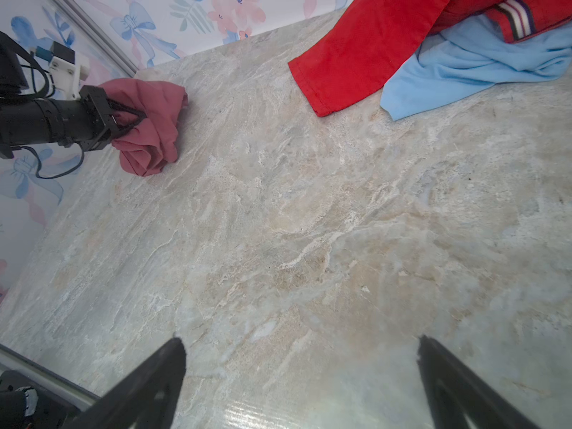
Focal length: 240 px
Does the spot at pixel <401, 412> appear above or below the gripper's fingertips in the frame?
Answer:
below
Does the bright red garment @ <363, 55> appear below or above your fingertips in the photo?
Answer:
above
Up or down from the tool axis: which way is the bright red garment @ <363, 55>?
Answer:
up
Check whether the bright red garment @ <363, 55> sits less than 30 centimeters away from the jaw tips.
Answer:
no
